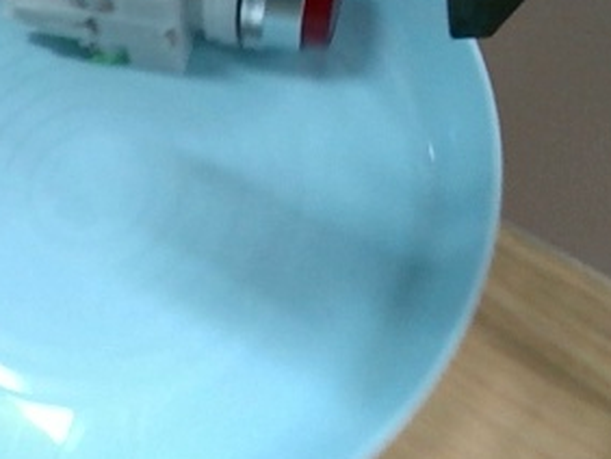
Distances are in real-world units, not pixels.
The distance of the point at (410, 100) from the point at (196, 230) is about 60 mm.
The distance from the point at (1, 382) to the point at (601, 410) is 132 mm.
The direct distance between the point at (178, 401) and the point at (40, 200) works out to 64 mm.
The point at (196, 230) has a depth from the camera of 205 mm.
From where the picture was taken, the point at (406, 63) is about 215 mm away.
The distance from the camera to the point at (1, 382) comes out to 186 mm.
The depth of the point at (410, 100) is 213 mm.
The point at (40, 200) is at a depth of 206 mm.
